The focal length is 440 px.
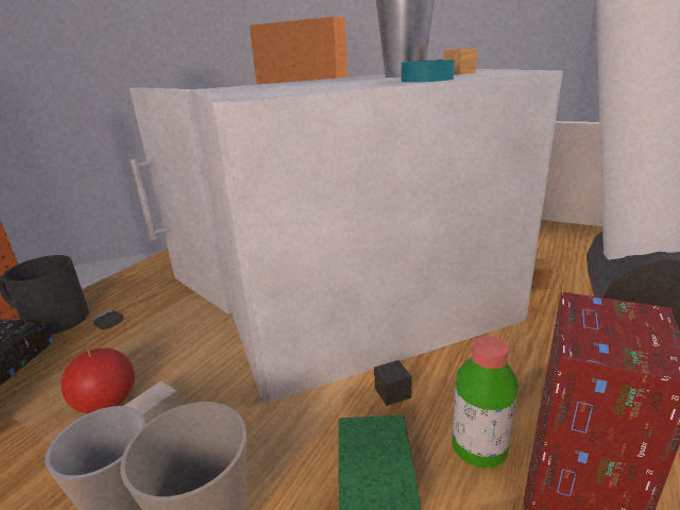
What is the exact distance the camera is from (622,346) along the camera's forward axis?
241 millimetres

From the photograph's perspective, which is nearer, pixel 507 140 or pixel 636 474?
pixel 636 474

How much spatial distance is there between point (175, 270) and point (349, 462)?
514 millimetres

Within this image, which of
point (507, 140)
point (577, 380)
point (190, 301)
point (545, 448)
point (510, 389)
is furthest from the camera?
point (190, 301)

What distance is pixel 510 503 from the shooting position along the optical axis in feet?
1.239

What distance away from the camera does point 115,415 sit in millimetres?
388

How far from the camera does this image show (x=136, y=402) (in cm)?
47.8

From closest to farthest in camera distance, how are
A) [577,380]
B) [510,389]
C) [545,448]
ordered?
[577,380]
[545,448]
[510,389]

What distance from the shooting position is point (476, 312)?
0.576 meters

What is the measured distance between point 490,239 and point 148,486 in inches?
17.09

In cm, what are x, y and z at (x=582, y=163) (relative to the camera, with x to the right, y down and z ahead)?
(48.8, -18.5, 88.4)

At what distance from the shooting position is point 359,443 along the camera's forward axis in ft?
1.335

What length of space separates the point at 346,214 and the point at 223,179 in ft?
0.411

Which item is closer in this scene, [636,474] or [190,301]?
[636,474]

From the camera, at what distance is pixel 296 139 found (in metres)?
0.400

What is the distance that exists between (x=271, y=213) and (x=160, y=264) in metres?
0.532

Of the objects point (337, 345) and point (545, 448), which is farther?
point (337, 345)

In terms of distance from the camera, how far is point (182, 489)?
0.380m

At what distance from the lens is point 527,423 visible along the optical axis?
455 mm

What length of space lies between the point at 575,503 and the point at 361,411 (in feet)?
0.800

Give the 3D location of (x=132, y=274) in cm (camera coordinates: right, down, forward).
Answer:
(-39.0, 3.7, 82.6)

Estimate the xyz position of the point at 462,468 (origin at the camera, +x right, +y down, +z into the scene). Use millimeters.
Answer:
(115, 199, 411)

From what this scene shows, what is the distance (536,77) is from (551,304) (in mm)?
339
